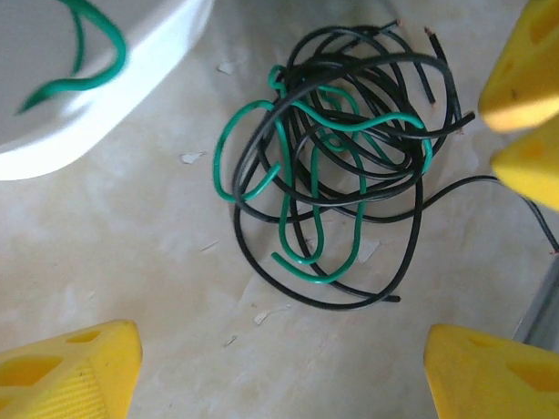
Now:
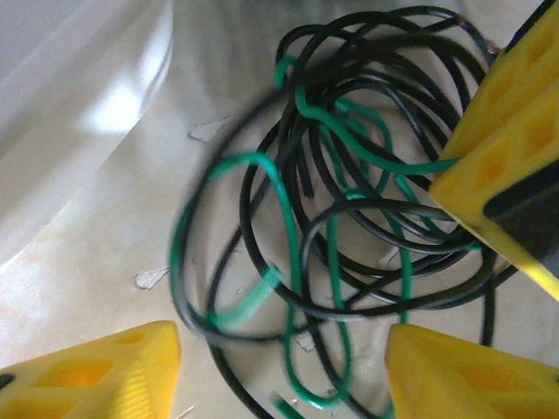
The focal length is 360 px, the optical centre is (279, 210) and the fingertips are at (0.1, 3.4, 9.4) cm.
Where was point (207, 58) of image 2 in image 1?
[228, 20]
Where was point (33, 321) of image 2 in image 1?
[115, 176]
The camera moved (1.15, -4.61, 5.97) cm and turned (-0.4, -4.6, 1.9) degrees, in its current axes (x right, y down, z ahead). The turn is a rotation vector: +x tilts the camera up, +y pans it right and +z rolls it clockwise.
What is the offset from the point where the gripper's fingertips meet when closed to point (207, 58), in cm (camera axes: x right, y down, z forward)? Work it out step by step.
In image 1: (228, 20)
Lens distortion: small
Without the rotation = (228, 20) rotated by (0.4, 4.6, -1.9) degrees = (251, 20)
Disparity in x = 251 - 207 = 44 px
Pixels from centre = 251 - 279 = -28 px
Depth = (focal length × move right - pixels from centre × move ahead) / disparity = (360 × 1.15 - (-28) × 5.97) / 44 = (414 - (-167.16)) / 44 = 581.16 / 44 = 13.2 cm
Right of the camera = (x - centre x) × depth / focal length = (207 - 279) × 13.2 / 360 = -2.6 cm
Down from the camera = (y - centre y) × depth / focal length = (58 - 210) × 13.2 / 360 = -5.6 cm
Offset = (right, down, depth) - fingertips = (-2.6, -5.6, 13.2) - (0.1, 3.4, 9.4) = (-2.7, -9.0, 3.8) cm
Between the fingers? no
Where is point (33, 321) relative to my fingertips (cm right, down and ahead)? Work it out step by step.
In image 1: (115, 176)
Lens distortion: small
Without the rotation = (115, 176) rotated by (0.4, 4.6, -1.9) degrees = (148, 179)
Disparity in y = 179 - 321 = -142 px
Pixels from centre = 179 - 210 = -31 px
Depth = (focal length × move down - pixels from centre × move ahead) / disparity = (360 × (-4.61) - (-31) × 5.97) / (-142) = (-1659.6 - (-185.07)) / (-142) = -1474.53 / (-142) = 10.4 cm
Right of the camera = (x - centre x) × depth / focal length = (33 - 279) × 10.4 / 360 = -7.1 cm
Down from the camera = (y - centre y) × depth / focal length = (321 - 210) × 10.4 / 360 = 3.2 cm
Offset = (right, down, depth) - fingertips = (-7.1, 3.2, 10.4) - (0.1, 3.4, 9.4) = (-7.2, -0.2, 1.0) cm
Between the fingers? no
